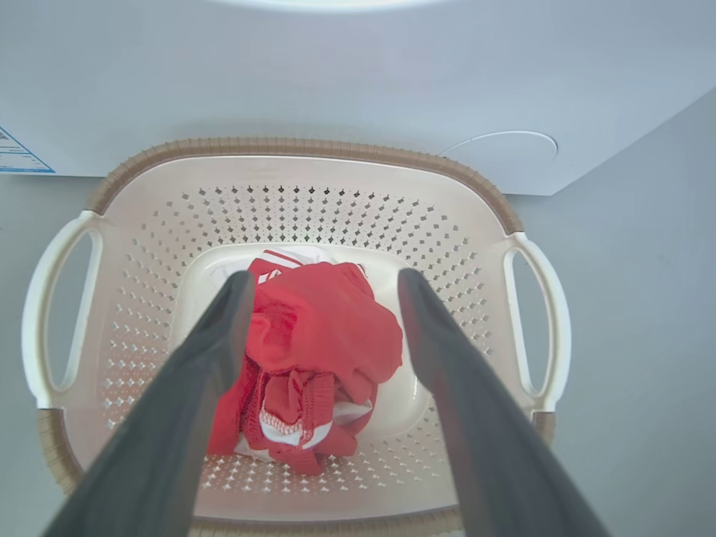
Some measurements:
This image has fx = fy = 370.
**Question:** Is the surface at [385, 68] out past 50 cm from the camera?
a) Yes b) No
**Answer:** b

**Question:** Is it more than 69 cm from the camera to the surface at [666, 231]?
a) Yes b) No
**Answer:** b

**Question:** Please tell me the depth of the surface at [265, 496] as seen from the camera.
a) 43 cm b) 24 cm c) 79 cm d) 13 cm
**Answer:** b

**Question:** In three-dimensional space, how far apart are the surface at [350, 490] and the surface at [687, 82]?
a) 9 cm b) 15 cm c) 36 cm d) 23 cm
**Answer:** c

